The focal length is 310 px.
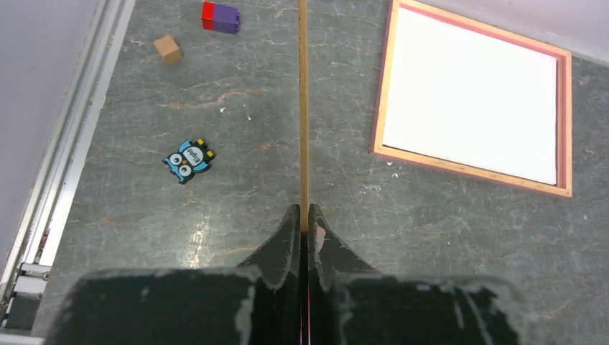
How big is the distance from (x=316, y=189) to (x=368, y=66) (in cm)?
26.4

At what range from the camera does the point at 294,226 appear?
11.4 centimetres

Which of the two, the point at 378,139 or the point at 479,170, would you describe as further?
the point at 479,170

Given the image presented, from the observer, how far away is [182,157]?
19.22 inches

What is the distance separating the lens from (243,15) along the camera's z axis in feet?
1.866

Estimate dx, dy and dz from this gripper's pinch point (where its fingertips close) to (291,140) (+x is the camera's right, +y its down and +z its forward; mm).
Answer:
(-29, -77, 399)

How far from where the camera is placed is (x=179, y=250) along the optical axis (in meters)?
0.482

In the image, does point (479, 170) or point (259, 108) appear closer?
point (259, 108)

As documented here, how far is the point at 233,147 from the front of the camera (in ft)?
1.722

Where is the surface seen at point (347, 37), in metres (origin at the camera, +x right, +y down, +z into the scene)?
(0.075, -0.266, 0.605)

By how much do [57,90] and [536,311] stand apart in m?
0.928

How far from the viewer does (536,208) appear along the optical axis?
0.627 meters

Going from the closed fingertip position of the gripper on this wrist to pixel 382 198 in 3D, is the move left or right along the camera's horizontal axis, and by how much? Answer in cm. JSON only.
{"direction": "right", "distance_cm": 13.4}

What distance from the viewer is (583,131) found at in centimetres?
68.7

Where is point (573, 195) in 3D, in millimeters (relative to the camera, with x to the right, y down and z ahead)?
(560, 46, 652)

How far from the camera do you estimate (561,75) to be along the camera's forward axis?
0.684m

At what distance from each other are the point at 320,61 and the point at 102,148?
40.0cm

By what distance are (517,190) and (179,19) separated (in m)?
0.723

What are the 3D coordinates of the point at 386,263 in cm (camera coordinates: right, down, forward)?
(13.4, 15.7, 54.4)

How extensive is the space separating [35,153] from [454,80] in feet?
2.470

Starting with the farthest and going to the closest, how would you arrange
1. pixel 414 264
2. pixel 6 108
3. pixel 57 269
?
pixel 414 264 → pixel 57 269 → pixel 6 108

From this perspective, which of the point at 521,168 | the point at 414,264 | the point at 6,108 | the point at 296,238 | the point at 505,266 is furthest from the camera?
the point at 521,168

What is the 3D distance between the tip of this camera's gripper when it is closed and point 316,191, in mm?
393

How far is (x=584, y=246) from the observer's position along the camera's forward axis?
63.5 centimetres

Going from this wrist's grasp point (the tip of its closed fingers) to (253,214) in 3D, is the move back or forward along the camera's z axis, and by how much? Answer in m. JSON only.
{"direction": "forward", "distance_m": 0.364}

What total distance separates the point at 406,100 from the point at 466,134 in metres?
0.143

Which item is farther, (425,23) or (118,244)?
(425,23)
